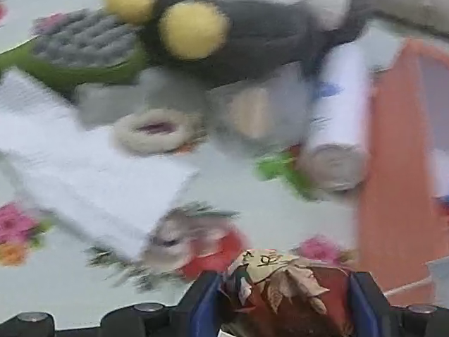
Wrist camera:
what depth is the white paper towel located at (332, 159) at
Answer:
482 mm.
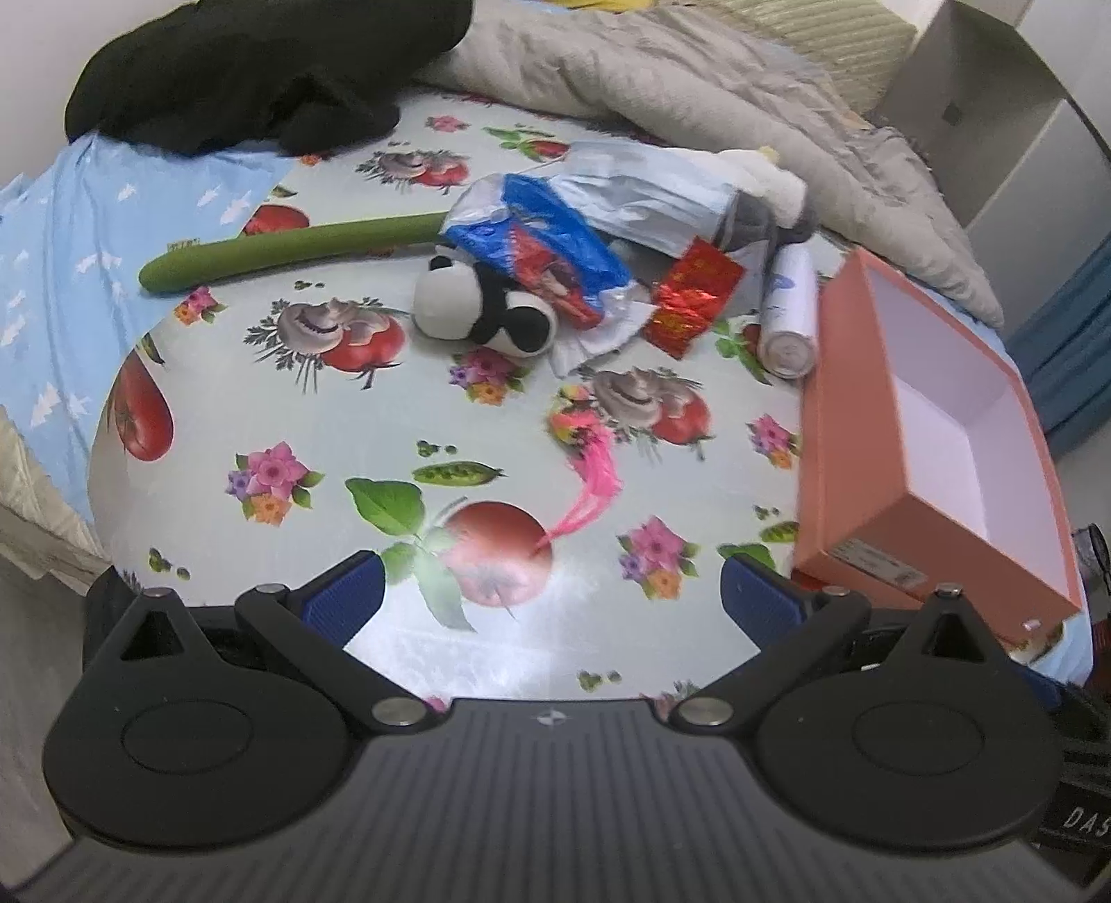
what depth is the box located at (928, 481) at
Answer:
471 mm.
